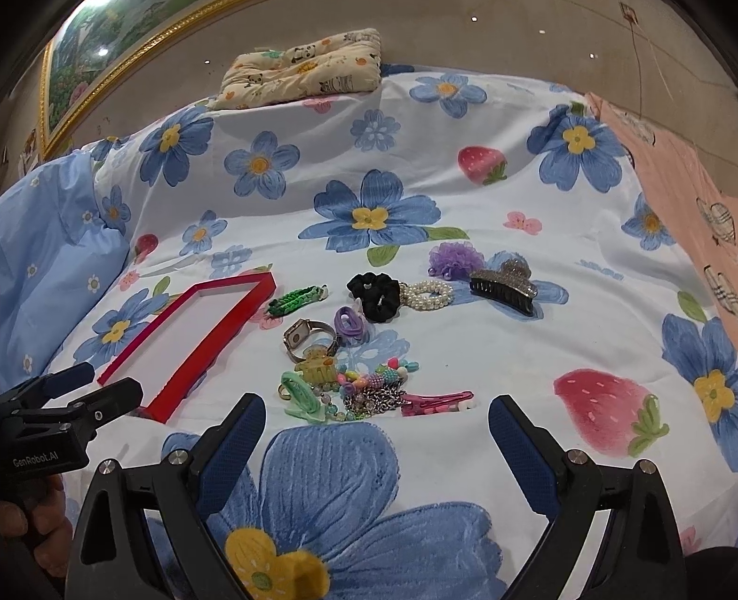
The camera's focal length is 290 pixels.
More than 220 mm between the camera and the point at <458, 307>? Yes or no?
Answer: yes
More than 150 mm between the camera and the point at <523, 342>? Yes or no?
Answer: yes
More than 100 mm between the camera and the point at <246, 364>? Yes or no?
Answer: yes
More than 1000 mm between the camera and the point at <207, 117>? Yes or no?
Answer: no
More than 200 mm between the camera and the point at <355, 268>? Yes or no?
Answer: yes
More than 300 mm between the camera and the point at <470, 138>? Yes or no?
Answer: yes
